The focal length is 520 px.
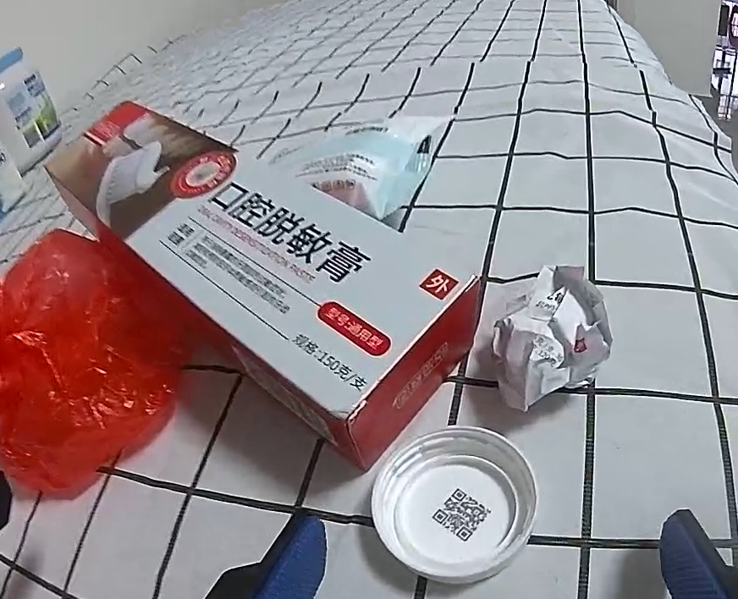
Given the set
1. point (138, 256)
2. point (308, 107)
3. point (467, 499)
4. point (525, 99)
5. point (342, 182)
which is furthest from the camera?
point (308, 107)

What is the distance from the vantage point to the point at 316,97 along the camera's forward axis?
38.0cm

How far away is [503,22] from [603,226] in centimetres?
38.3

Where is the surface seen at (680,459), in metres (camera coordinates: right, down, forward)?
(0.082, 0.041, 0.115)

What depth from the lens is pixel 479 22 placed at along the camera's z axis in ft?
1.587

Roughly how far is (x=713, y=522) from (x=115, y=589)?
0.174 m

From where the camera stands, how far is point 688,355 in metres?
0.139

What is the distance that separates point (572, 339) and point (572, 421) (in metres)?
0.024

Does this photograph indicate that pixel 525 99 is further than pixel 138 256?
Yes

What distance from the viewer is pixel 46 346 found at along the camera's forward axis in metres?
0.154

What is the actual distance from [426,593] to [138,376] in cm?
11.5

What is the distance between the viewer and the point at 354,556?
0.400 ft

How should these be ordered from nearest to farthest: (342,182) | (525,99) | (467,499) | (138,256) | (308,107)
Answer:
(467,499) < (138,256) < (342,182) < (525,99) < (308,107)

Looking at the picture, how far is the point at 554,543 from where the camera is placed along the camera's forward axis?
4.33 inches

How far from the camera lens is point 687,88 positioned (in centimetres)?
183.8

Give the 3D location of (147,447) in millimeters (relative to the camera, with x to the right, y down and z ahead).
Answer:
(-80, 47, 167)

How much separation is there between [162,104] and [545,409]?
54.1cm

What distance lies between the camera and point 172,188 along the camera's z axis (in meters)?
0.175

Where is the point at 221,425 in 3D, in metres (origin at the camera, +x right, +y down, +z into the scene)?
(-0.050, 0.039, 0.166)

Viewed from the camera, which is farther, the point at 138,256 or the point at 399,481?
the point at 138,256

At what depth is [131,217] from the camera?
0.555 feet

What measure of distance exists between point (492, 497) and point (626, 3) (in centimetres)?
219.4
